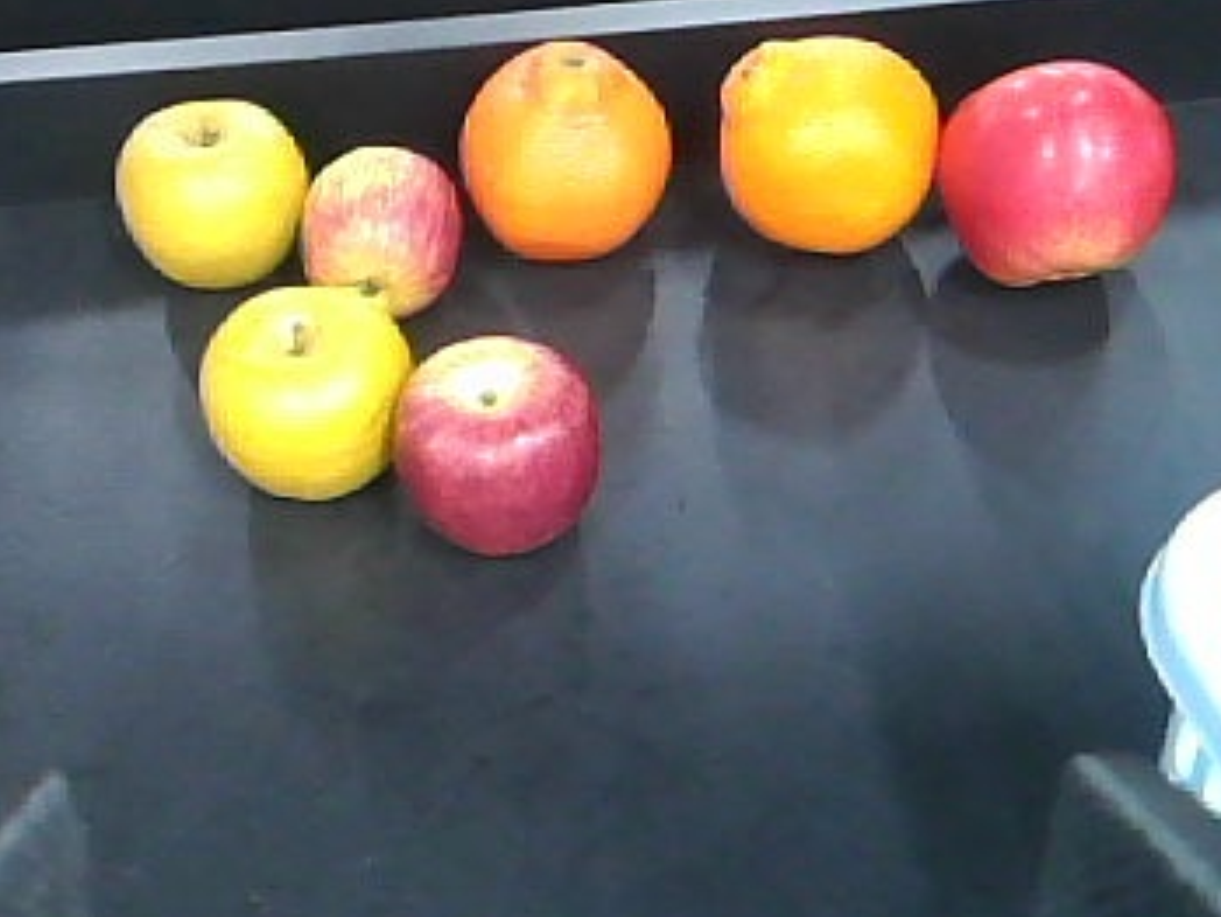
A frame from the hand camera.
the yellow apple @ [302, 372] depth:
62.9 cm
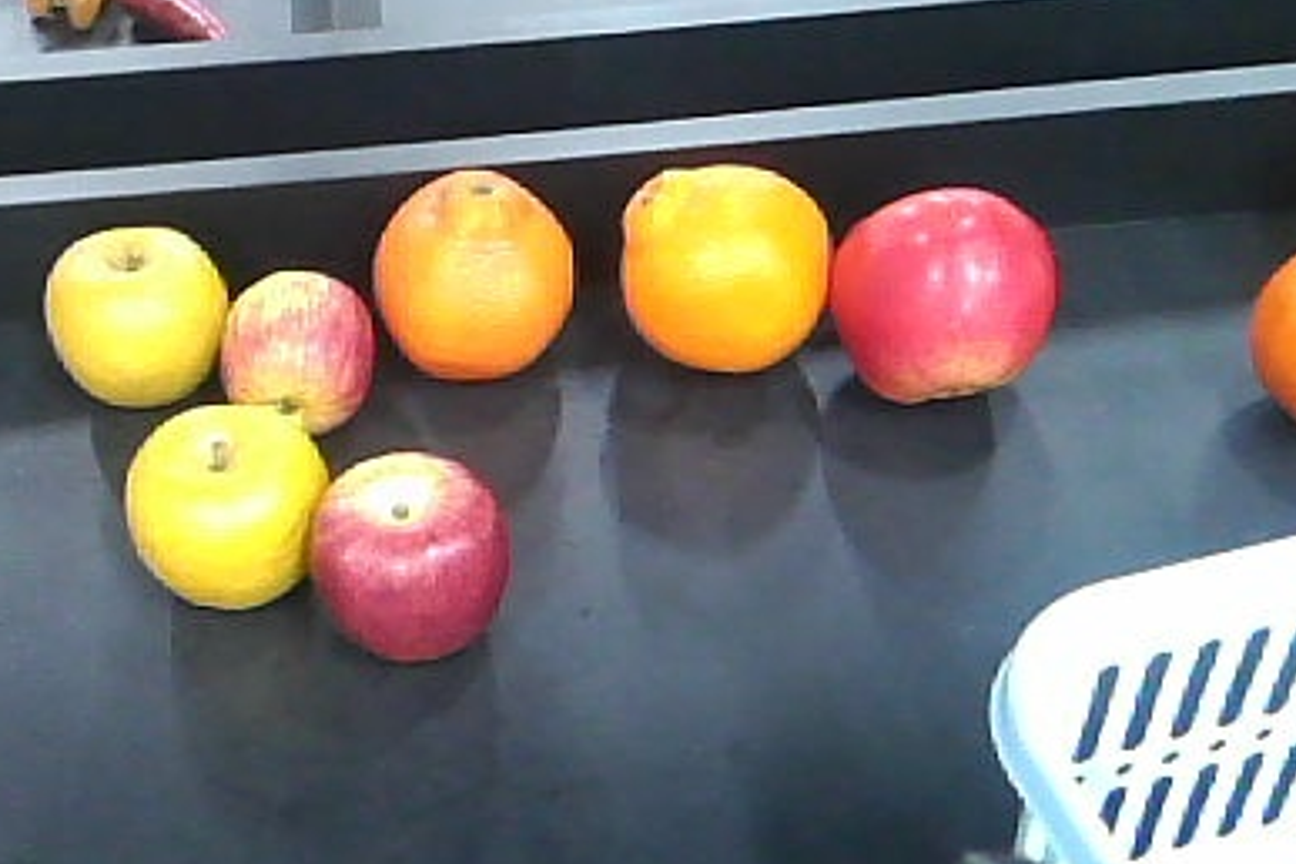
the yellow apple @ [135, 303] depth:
70.7 cm
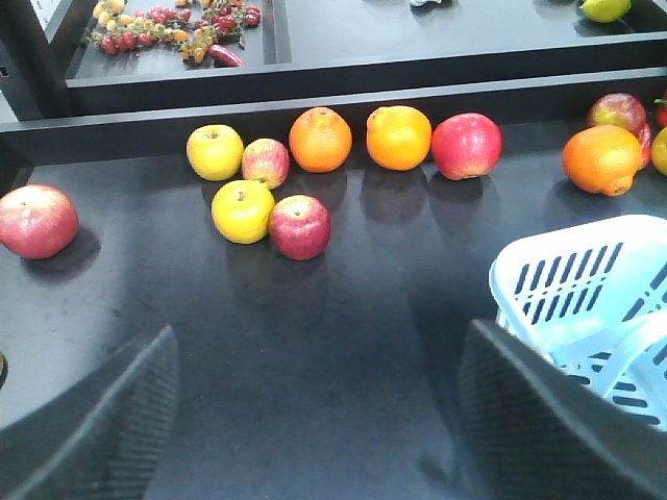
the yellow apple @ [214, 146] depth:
70.5 cm
